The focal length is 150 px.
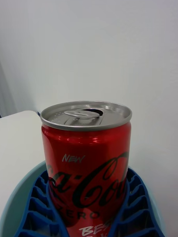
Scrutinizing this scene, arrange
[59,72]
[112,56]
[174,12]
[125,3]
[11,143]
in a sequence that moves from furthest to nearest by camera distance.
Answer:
[11,143] → [59,72] → [112,56] → [125,3] → [174,12]

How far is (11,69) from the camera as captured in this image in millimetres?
808

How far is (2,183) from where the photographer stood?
39.8 centimetres

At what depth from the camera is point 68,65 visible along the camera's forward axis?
1.244 feet

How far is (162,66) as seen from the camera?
0.208 meters

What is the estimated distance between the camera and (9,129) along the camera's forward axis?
57.2 cm

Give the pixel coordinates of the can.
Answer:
[87,165]

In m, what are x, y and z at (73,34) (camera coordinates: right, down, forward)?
(-0.033, -0.181, 0.325)

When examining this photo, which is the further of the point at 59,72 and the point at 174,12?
the point at 59,72

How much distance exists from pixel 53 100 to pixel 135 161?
1.084 feet

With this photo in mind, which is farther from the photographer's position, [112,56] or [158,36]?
[112,56]

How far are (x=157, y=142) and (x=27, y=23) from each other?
1.689 ft

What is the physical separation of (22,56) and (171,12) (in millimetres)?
585

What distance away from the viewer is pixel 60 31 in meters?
0.357

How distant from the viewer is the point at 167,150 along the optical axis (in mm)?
245

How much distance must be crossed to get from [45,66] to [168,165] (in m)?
0.430

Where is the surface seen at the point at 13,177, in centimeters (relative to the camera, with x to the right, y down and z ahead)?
(-20.9, 16.3, 41.5)

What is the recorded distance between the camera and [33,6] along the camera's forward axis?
16.31 inches
